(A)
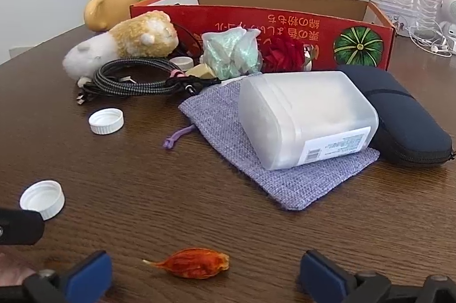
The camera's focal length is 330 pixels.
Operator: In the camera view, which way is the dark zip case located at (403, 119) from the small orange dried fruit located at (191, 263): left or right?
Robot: Right.
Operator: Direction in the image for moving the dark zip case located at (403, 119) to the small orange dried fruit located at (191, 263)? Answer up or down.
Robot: Down.
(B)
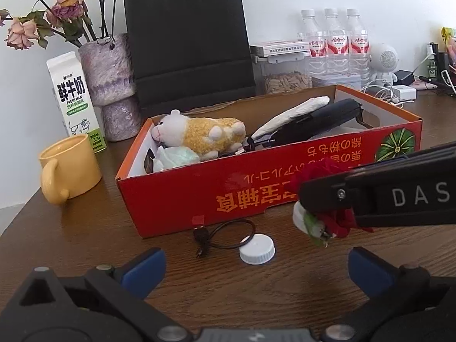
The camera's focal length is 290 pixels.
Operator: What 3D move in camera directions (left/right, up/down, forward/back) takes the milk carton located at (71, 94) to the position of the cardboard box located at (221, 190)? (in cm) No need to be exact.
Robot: Right: 35 cm, down: 18 cm and back: 22 cm.
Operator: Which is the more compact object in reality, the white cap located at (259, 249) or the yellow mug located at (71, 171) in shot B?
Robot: The white cap.
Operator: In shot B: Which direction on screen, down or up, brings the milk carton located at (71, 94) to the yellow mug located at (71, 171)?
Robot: Down.
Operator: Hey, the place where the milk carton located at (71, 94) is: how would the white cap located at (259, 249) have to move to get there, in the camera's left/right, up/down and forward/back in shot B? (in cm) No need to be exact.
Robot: Left: 38 cm, up: 23 cm and forward: 25 cm.
